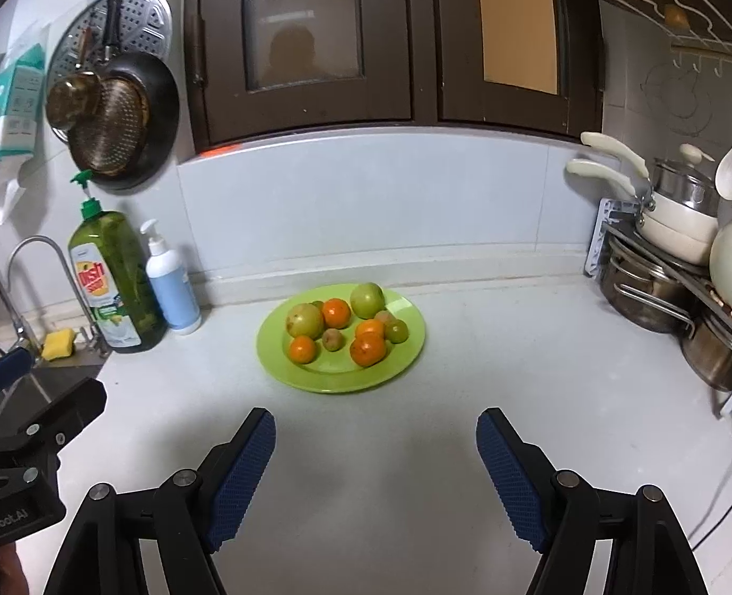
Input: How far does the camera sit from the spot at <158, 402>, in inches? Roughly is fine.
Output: Its depth is about 14in.
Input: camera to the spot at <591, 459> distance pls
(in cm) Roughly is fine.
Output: 25cm.
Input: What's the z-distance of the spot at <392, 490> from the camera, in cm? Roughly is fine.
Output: Somewhere near 25cm.
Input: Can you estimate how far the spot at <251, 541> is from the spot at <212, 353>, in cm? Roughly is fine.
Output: Estimated: 28cm.
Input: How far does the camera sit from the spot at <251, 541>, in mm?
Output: It's about 209mm away.
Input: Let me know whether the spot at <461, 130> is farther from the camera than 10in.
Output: yep
